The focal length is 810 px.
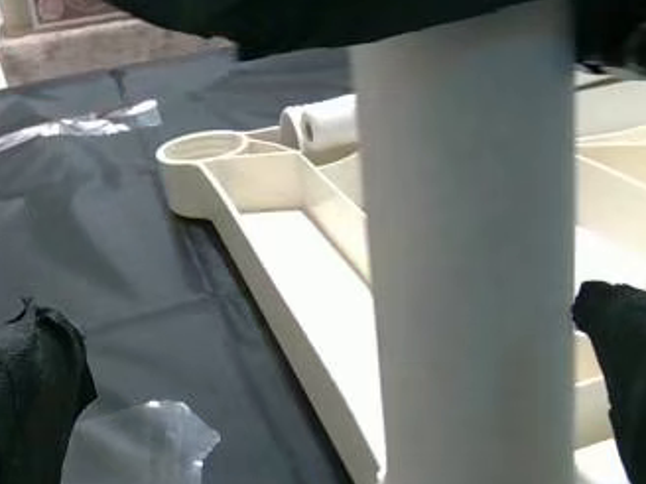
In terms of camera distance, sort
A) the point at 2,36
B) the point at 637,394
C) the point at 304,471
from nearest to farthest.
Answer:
the point at 637,394, the point at 304,471, the point at 2,36

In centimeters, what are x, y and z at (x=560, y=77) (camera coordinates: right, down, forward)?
(3.4, -2.4, 11.7)

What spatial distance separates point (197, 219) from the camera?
46.4cm

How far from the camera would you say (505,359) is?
0.439ft

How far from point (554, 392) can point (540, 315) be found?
0.02 meters

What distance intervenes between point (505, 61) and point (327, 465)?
0.615 feet

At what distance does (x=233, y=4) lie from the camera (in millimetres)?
90

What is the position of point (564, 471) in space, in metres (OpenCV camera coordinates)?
(0.044, 0.043, 0.150)

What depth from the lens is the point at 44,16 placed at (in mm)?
1126

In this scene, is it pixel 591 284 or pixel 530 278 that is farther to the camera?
pixel 530 278

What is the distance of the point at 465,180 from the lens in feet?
0.40

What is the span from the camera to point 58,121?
2.228 feet

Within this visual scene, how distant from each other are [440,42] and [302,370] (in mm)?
211

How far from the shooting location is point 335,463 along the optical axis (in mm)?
269

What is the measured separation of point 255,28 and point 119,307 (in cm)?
30.8

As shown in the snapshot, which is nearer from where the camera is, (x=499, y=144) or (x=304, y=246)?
(x=499, y=144)

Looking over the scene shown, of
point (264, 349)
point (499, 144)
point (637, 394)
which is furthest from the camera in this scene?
point (264, 349)

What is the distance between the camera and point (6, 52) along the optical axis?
1.09m

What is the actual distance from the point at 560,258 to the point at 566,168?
1.5 centimetres

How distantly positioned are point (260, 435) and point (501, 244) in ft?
0.59

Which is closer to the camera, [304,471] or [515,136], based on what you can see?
[515,136]

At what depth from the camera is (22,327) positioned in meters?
0.09

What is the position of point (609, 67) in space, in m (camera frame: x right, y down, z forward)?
(0.042, -0.026, 0.120)
